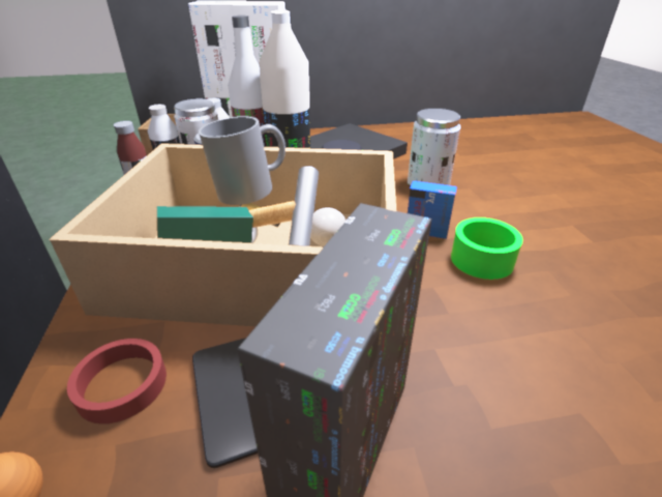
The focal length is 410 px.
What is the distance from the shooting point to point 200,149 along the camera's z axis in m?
0.702

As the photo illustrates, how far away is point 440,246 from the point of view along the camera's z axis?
66.7cm

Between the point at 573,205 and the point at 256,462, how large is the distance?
71.8 cm

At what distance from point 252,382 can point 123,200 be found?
0.467 m

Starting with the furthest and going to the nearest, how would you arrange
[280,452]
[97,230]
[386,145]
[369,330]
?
[386,145] → [97,230] → [280,452] → [369,330]

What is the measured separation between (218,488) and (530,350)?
371 mm

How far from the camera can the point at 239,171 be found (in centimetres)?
57.4

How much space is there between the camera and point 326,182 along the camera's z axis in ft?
2.346

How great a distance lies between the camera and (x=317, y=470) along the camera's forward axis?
0.251 m

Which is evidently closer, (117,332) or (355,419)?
(355,419)

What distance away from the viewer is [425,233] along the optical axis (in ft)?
1.023

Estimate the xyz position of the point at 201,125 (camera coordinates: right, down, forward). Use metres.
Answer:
(-0.256, -0.242, 0.809)

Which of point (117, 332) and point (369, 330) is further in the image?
point (117, 332)

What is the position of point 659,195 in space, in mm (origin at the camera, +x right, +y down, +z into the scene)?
(649, -105, 810)

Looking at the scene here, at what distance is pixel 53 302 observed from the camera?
1.209 metres

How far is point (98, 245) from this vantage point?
47.1 centimetres

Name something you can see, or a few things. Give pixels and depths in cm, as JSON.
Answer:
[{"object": "box", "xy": [432, 205], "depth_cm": 65.8}, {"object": "ball", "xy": [325, 225], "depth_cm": 62.2}, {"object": "jar", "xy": [433, 146], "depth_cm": 75.5}]

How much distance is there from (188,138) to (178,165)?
0.124 metres
